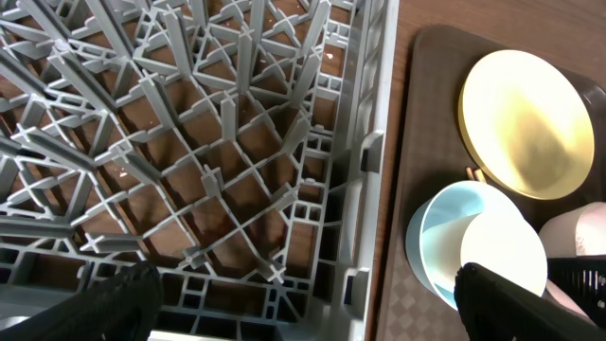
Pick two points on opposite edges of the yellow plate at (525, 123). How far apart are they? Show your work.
Physical size ≈ 18.0 cm
Edge pixels: (471, 71), (583, 182)
Apparent size = √((583 − 471)² + (182 − 71)²) = 158 px
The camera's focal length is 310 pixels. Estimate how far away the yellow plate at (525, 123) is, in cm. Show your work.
Distance from the camera = focal length × physical size ÷ apparent size = 310 × 18.0 ÷ 158 = 35.3 cm
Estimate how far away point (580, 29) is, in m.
0.446
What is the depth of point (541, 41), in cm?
42.3
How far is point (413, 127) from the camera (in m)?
0.342
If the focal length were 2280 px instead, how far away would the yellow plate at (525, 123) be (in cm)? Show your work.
Distance from the camera = focal length × physical size ÷ apparent size = 2280 × 18.0 ÷ 158 = 259.7 cm
